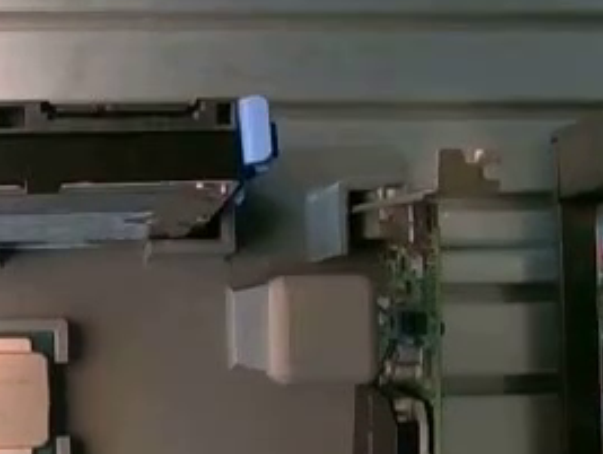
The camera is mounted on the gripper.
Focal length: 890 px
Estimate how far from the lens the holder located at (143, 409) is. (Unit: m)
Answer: 0.359 m
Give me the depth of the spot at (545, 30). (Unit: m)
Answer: 0.423 m
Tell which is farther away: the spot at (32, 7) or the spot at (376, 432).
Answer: the spot at (32, 7)
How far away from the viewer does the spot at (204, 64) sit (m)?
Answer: 0.389 m
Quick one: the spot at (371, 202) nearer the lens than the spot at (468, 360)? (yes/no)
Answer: yes
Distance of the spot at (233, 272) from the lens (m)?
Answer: 0.374 m
